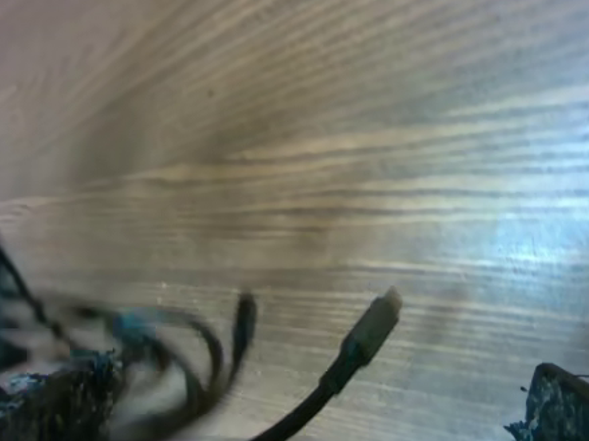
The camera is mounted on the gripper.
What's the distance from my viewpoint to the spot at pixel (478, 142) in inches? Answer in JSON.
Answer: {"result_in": 7.5}
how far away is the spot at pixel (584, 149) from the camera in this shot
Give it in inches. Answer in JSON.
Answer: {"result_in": 6.6}
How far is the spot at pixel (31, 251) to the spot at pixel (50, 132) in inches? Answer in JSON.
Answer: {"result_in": 4.5}
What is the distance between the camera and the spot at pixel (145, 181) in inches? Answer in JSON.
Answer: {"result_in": 13.0}
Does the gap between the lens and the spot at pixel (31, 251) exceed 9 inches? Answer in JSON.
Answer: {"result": true}
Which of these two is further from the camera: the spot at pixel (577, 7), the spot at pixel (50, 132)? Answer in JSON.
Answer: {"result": "spot at pixel (50, 132)"}
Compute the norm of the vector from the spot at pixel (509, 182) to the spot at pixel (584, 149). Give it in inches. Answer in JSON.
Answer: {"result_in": 1.2}
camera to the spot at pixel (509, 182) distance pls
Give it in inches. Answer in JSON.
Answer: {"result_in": 7.2}
